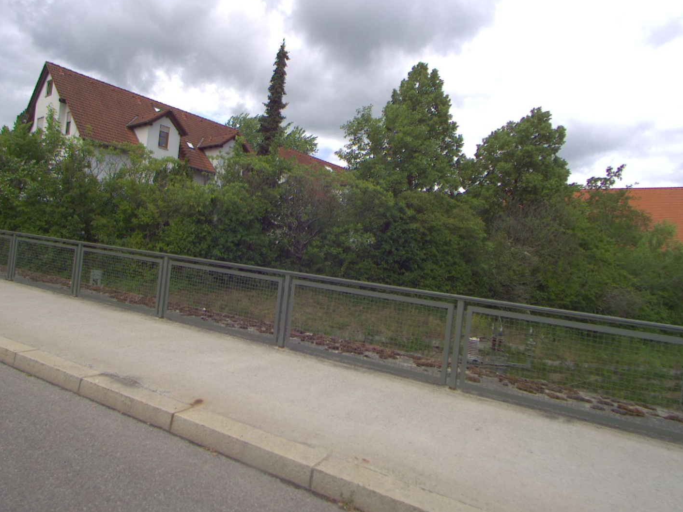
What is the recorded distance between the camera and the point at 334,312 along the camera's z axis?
22944 millimetres

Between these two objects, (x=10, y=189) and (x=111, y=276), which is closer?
(x=10, y=189)

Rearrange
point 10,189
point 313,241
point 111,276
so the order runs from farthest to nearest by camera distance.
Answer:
point 313,241 → point 111,276 → point 10,189

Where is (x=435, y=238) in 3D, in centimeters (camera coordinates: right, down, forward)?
(465, -84, 2457)

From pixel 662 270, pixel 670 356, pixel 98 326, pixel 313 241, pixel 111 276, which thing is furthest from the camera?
pixel 662 270

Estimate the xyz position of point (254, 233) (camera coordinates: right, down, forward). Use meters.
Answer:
(-3.99, -0.99, 21.57)

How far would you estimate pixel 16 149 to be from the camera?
18790 mm

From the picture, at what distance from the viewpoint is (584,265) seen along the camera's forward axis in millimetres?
28632

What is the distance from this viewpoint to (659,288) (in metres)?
32.2

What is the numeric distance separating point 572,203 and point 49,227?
3064cm

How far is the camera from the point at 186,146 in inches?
1317

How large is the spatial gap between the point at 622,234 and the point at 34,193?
38.3 meters

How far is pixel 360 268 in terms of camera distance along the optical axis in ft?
79.1

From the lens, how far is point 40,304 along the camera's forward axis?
813cm

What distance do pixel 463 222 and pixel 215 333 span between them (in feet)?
65.9

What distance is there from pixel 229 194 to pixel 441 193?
1208 cm

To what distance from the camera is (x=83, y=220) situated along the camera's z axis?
19.3m

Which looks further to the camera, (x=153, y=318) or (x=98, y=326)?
(x=153, y=318)

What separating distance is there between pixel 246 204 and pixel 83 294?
40.3 ft

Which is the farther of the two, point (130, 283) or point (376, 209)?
point (376, 209)

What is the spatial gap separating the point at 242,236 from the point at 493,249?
12.8m

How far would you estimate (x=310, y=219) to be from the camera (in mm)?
22735

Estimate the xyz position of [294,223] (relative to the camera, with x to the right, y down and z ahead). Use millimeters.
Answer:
(-2355, -1519, 23469)
